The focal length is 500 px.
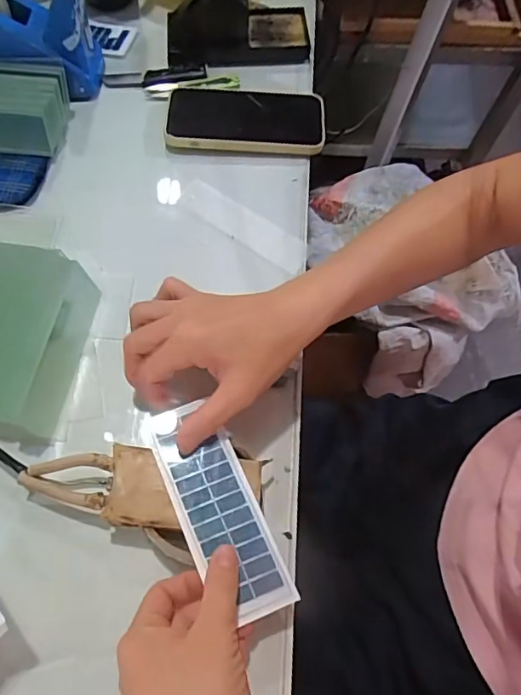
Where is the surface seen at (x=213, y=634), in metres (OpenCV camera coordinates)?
(-0.027, 0.154, 0.261)

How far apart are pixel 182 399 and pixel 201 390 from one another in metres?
0.015

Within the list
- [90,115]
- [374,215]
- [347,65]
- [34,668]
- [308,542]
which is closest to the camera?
[34,668]

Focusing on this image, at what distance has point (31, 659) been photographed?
30.0cm

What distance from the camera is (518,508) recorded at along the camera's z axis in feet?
1.264

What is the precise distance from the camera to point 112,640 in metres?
0.313

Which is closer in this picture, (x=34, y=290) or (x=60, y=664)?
(x=60, y=664)

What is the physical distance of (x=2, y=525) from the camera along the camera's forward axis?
1.096ft

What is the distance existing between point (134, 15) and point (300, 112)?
25.9 cm

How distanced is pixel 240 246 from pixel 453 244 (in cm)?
17.8

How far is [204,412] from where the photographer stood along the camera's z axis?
1.099ft

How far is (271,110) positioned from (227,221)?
0.159 m

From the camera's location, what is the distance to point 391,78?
124.8 cm

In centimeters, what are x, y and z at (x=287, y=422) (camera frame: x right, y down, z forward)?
(1.7, 6.0, 39.9)

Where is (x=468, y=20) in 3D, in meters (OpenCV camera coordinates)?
(0.453, -0.734, 1.262)

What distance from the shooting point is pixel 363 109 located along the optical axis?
1.310 m

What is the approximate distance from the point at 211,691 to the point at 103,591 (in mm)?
126

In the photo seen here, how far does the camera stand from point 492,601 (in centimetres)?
37.5

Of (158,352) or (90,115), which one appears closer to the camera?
(158,352)

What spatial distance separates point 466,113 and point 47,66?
1403 millimetres

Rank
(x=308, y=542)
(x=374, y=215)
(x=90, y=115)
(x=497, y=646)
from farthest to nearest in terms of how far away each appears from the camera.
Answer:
(x=374, y=215)
(x=90, y=115)
(x=308, y=542)
(x=497, y=646)

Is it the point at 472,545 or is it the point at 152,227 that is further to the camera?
the point at 152,227

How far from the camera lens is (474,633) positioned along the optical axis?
0.390 metres
